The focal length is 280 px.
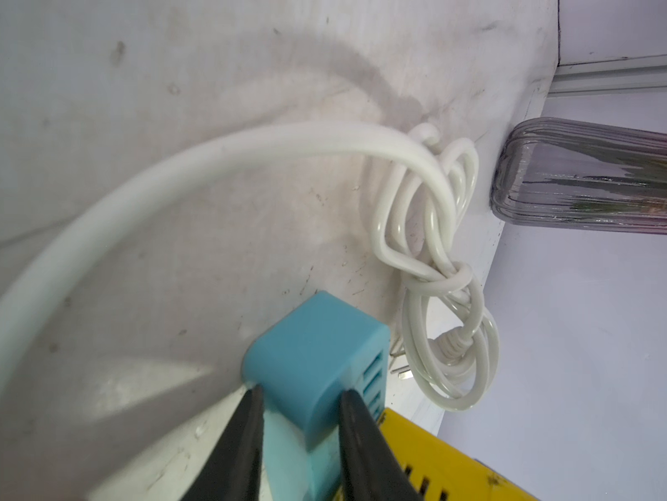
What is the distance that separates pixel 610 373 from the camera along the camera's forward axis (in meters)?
0.421

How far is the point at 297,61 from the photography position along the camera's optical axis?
0.077 metres

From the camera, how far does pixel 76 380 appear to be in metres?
0.058

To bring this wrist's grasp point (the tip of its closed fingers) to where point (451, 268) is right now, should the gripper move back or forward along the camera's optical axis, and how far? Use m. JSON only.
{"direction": "forward", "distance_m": 0.071}

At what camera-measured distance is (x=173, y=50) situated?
0.176ft

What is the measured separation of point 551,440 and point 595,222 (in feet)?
1.096

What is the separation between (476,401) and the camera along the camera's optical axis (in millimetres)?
202

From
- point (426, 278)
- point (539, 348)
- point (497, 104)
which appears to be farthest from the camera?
point (539, 348)

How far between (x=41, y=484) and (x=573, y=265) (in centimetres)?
56.4

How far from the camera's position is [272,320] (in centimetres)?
10.4

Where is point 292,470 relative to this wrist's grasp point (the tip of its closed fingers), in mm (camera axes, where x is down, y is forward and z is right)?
(22, 2, -5)

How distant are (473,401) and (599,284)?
35.6 centimetres

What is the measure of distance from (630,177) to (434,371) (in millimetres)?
248

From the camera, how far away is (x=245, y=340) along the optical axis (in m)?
0.096

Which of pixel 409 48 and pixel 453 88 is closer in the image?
pixel 409 48

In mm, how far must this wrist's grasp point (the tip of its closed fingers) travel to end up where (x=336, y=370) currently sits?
17

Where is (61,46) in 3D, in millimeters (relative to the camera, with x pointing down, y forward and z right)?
(-32, 42, -45)

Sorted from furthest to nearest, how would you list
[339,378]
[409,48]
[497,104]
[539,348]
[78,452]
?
1. [539,348]
2. [497,104]
3. [409,48]
4. [339,378]
5. [78,452]

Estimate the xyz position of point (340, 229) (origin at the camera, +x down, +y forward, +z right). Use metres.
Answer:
(-0.008, 0.117, 0.002)

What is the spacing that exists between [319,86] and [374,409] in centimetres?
12.1

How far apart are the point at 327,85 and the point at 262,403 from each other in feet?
0.317

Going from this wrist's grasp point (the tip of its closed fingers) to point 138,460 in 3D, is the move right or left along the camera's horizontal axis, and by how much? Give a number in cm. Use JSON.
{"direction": "left", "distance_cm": 4.6}

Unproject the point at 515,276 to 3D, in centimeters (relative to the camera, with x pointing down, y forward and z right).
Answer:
(3.9, 48.0, 28.6)

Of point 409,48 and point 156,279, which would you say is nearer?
point 156,279

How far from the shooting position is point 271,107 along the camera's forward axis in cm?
7.4

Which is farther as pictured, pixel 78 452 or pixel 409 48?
pixel 409 48

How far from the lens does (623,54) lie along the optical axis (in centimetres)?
39.1
